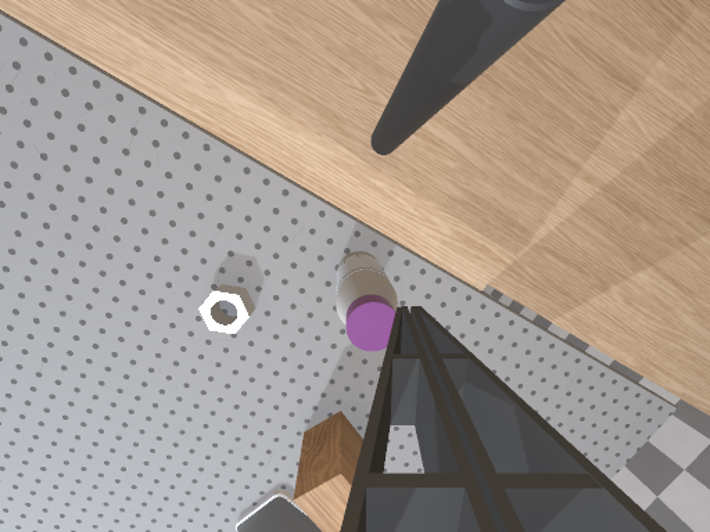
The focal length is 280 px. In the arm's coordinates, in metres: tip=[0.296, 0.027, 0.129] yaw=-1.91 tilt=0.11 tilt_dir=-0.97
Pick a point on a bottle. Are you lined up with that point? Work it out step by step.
Bottle: at (369, 306)
Spot straight below the gripper: (362, 240)
Gap right in the image ≈ -0.005 m (measured in the arm's xy plane; from this camera angle, the point appears right of the landing spot)
Gap up in the image ≈ -0.018 m
Image right, in the arm's axes = (cos(yaw), sin(yaw)) = (cos(-1.91), sin(-1.91)) = (-0.333, -0.943)
Image up, in the arm's axes = (-sin(yaw), cos(yaw)) = (0.943, -0.333)
Move = gap right * image right + gap up * image up = -0.005 * (-0.333, -0.943) + (-0.018) * (0.943, -0.333) = (-0.015, 0.011) m
Goal = tip + move = (0.296, 0.027) + (-0.015, 0.011) = (0.281, 0.038) m
Distance to move = sqrt((-0.015)^2 + 0.011^2) = 0.019 m
Lined up (within 0.02 m)? 0.019 < 0.02, so yes
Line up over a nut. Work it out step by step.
Nut: at (221, 317)
Spot straight below the gripper: (362, 240)
Gap right in the image ≈ -0.135 m
Gap up in the image ≈ -0.069 m
Image right, in the arm's axes = (cos(yaw), sin(yaw)) = (cos(-1.91), sin(-1.91)) = (-0.333, -0.943)
Image up, in the arm's axes = (-sin(yaw), cos(yaw)) = (0.943, -0.333)
Move = gap right * image right + gap up * image up = -0.135 * (-0.333, -0.943) + (-0.069) * (0.943, -0.333) = (-0.020, 0.150) m
Goal = tip + move = (0.296, 0.027) + (-0.020, 0.150) = (0.276, 0.177) m
Distance to move = sqrt((-0.020)^2 + 0.150^2) = 0.151 m
Already lined up (within 0.02 m)? 0.151 >= 0.02, so no
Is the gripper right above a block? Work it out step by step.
Block: at (327, 471)
Spot straight below the gripper: (362, 240)
Gap right in the image ≈ -0.036 m
Gap up in the image ≈ -0.193 m
Image right, in the arm's axes = (cos(yaw), sin(yaw)) = (cos(-1.91), sin(-1.91)) = (-0.333, -0.943)
Image up, in the arm's axes = (-sin(yaw), cos(yaw)) = (0.943, -0.333)
Move = gap right * image right + gap up * image up = -0.036 * (-0.333, -0.943) + (-0.193) * (0.943, -0.333) = (-0.170, 0.098) m
Goal = tip + move = (0.296, 0.027) + (-0.170, 0.098) = (0.126, 0.125) m
Distance to move = sqrt((-0.170)^2 + 0.098^2) = 0.196 m
Lined up (within 0.02 m)? 0.196 >= 0.02, so no
